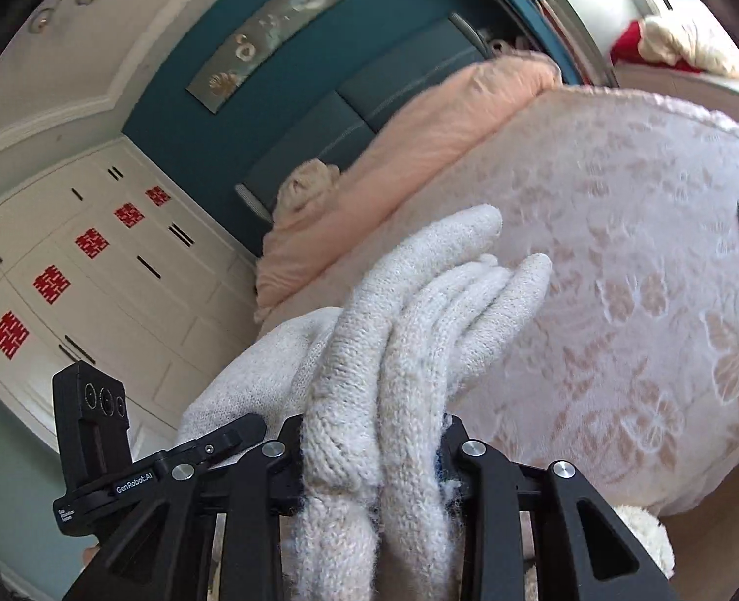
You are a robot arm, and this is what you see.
Note to self: check how much farther pixel (325, 195) is from the camera than pixel (583, 123). (in millimeters) Answer: 806 millimetres
Pixel (546, 122) or pixel (245, 70): which one is nearer the camera? Answer: Pixel (546, 122)
How far apart, point to point, are pixel (456, 115) and pixel (195, 386)? (in millimeters) Answer: 1847 millimetres
How far away from the viewer does pixel (371, 445) sit? (in millimeters) Answer: 76 millimetres
What's the range from the camera to pixel (195, 386)? (in millimeters) Answer: 1443 millimetres
From the camera, how far is pixel (456, 115)? (in millimeters) Answer: 1058 millimetres
